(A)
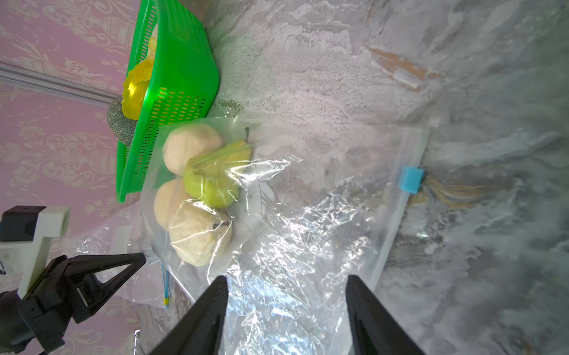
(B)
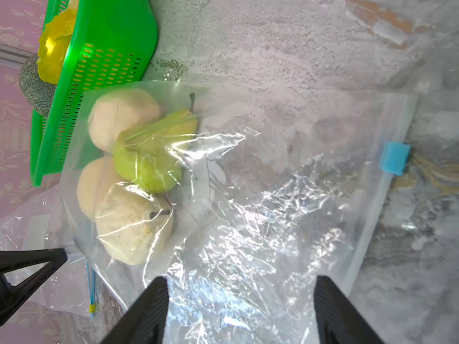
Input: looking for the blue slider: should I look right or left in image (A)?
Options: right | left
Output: right
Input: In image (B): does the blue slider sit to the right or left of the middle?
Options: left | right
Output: right
